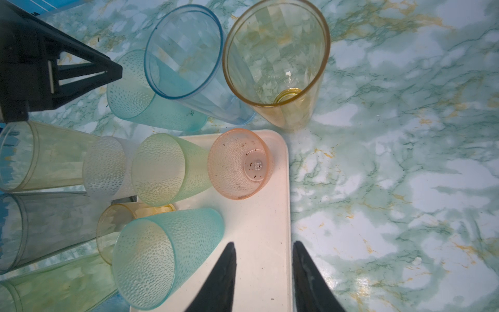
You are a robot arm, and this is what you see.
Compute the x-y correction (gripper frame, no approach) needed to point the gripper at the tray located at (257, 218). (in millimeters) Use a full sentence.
To center the tray located at (257, 218) on the tool axis, the gripper moves 6 mm to the left and 113 mm down.

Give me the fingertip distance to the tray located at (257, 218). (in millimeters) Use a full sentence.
Right now, the tray located at (257, 218) is 171 mm from the gripper tips.

